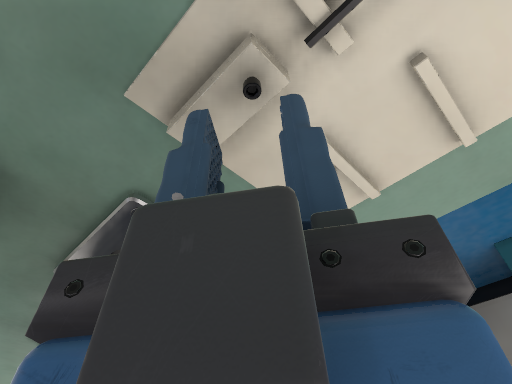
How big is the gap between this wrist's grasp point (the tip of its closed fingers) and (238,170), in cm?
8.1

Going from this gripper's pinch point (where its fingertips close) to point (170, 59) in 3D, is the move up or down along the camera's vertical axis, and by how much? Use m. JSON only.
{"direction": "up", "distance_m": 0.042}

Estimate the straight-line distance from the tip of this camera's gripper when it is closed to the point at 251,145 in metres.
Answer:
0.063

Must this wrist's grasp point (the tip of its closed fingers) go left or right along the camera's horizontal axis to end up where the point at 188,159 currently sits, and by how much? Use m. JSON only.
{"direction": "left", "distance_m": 0.022}

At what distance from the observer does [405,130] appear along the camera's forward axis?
21.2cm

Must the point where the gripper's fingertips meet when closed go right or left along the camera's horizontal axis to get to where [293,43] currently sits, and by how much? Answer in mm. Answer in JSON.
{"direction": "right", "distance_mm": 24}

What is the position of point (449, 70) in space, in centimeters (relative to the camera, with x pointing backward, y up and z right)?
(-18.3, 7.1, 11.3)

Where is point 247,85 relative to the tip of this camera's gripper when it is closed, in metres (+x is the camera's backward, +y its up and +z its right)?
(-0.006, 0.023, -0.001)

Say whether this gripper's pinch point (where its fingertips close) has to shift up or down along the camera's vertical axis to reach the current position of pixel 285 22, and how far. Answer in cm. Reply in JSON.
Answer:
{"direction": "up", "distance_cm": 5.6}

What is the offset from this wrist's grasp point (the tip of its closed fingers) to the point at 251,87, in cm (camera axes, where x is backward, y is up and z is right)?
(-1.1, 2.3, 0.1)

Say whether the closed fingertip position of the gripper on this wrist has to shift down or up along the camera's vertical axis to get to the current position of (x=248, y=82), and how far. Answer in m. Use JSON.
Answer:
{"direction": "up", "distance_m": 0.024}

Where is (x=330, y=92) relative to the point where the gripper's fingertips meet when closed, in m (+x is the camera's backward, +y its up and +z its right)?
(-0.036, 0.029, 0.049)

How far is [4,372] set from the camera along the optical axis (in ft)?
1.872

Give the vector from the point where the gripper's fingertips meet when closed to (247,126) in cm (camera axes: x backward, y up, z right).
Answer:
(-5.2, 1.1, -0.2)

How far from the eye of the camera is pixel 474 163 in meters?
0.238

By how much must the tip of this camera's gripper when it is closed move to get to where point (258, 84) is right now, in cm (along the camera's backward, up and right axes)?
(-0.6, 2.3, 0.5)

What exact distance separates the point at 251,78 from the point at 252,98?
0.39 inches

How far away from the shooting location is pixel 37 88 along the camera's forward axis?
186mm
